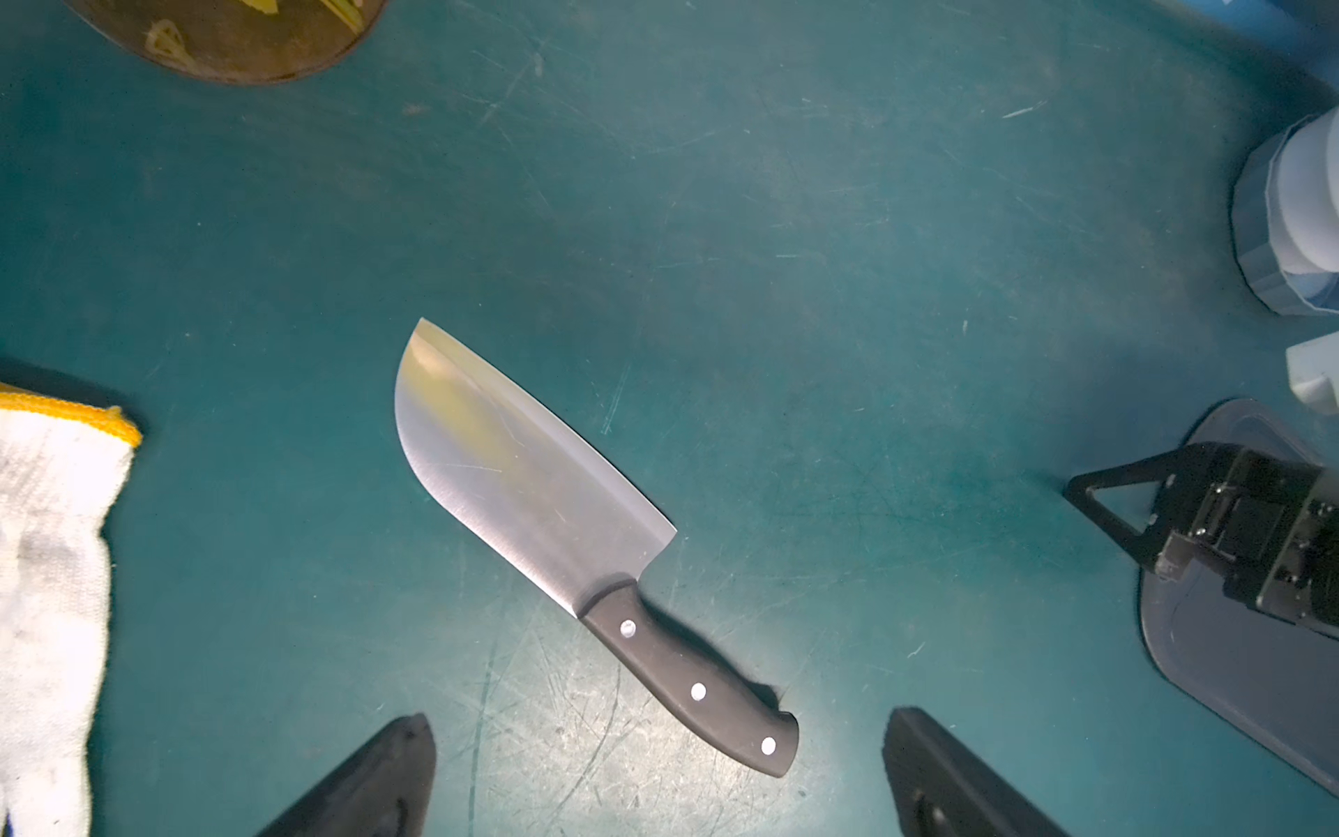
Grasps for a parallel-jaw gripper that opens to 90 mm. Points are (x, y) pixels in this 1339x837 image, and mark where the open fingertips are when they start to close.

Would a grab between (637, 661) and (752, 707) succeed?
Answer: No

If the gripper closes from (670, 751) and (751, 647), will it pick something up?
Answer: Yes

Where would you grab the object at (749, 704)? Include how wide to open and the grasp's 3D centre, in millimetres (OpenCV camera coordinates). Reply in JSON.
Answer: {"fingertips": [[655, 725], [718, 632]], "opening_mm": 53, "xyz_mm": [14, 112, 239]}

